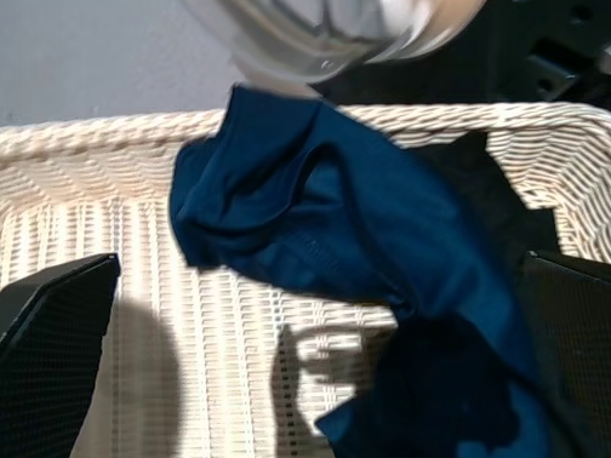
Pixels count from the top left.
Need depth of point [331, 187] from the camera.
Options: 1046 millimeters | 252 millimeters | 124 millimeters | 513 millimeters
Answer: 252 millimeters
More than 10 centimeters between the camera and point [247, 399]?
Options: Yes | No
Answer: Yes
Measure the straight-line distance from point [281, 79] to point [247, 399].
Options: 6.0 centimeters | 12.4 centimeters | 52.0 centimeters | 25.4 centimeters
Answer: 25.4 centimeters
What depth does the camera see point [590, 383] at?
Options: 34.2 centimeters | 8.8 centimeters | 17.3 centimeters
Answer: 8.8 centimeters
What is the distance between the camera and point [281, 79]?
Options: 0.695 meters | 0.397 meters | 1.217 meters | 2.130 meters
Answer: 0.397 meters
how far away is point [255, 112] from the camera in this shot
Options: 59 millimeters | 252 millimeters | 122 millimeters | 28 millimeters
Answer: 252 millimeters
